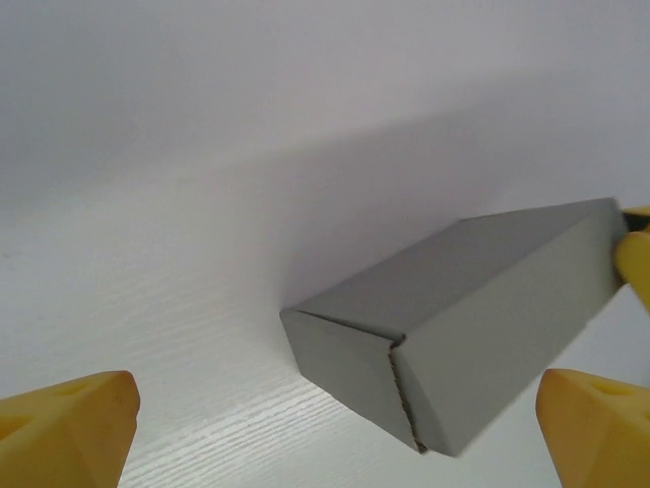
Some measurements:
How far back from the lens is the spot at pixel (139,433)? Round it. Approx. 7 inches
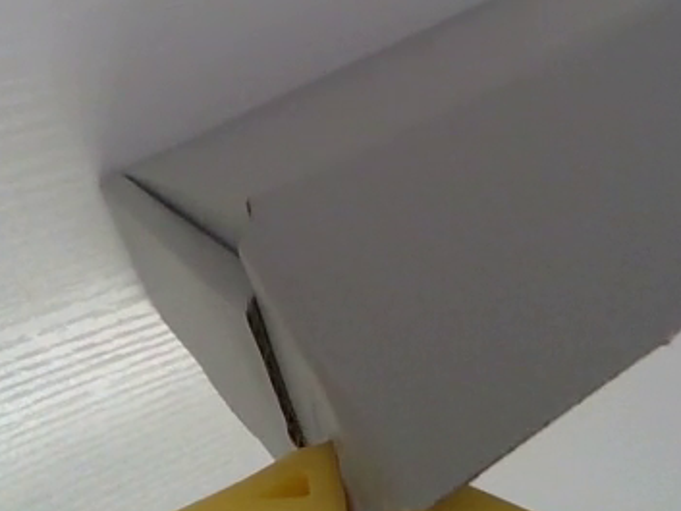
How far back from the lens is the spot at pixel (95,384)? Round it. Approx. 8 inches
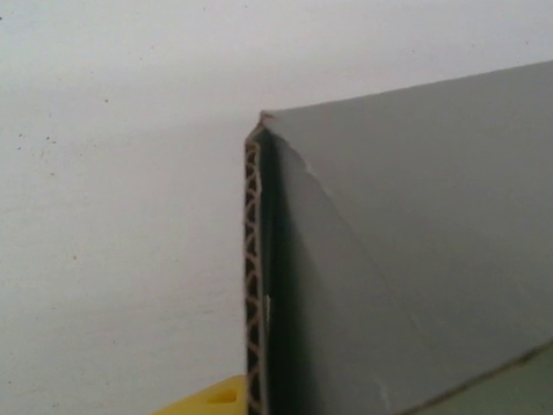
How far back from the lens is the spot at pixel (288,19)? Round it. Approx. 9 inches
